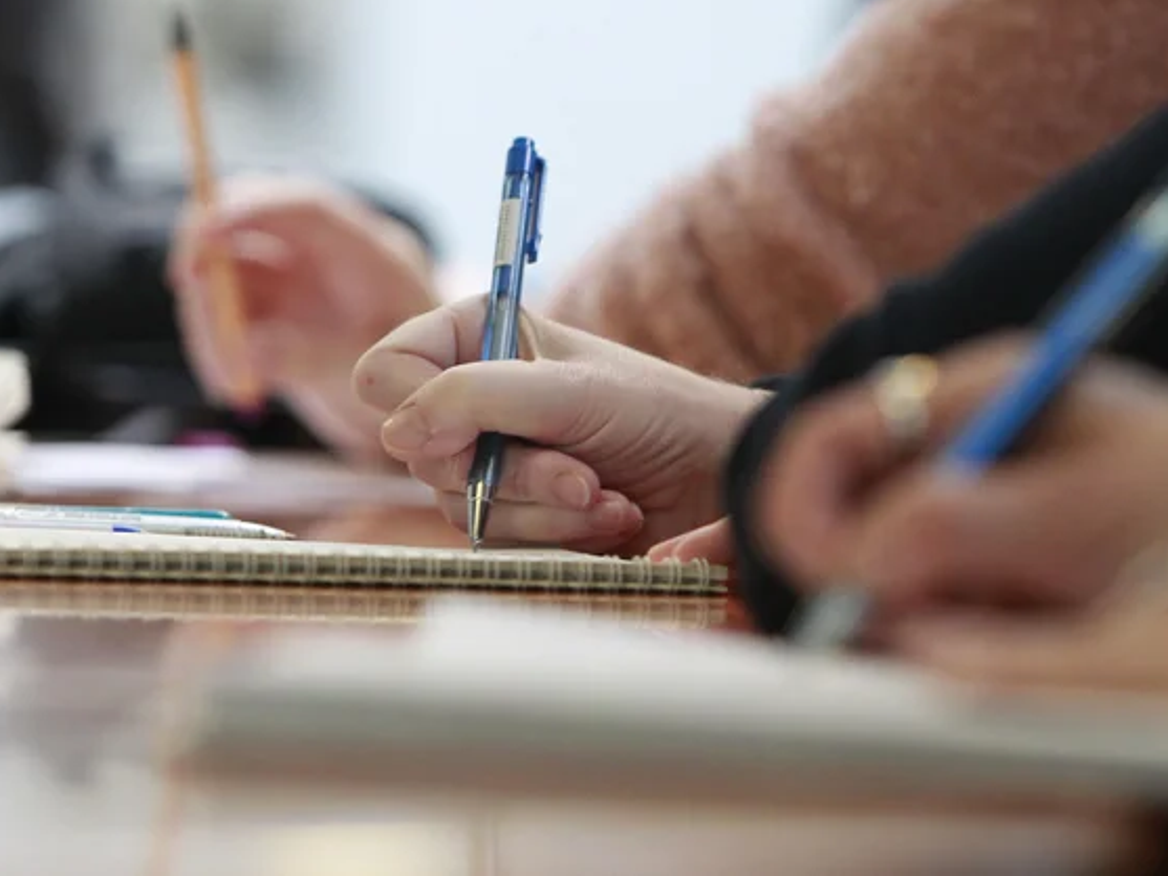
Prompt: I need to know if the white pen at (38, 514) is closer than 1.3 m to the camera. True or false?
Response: true

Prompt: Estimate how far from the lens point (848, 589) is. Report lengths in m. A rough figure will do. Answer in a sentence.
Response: Relative to the camera, point (848, 589) sits at a depth of 0.45 m.

